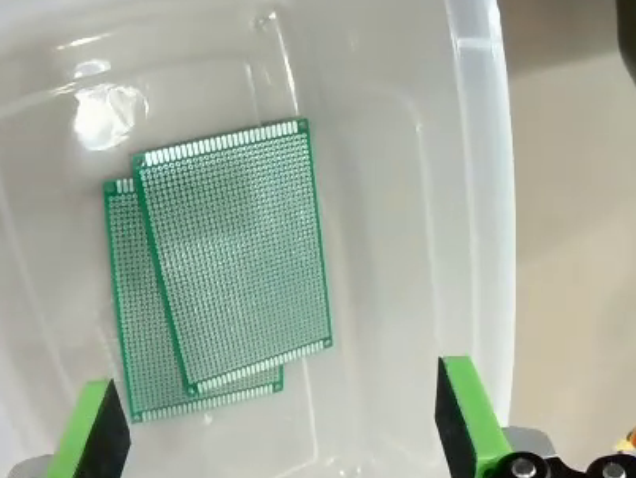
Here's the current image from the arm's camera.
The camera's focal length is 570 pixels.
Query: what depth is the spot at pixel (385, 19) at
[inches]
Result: Maybe 7.8 in.
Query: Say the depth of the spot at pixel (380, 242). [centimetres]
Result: Looks like 27.2 cm.
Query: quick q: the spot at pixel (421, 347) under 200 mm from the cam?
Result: no
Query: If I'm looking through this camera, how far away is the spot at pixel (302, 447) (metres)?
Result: I'd estimate 0.316 m.
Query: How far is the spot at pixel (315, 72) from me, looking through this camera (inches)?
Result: The camera is 9.7 in from the spot at pixel (315, 72).
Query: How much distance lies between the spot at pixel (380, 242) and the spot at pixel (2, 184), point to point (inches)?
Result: About 6.7 in, straight-line.
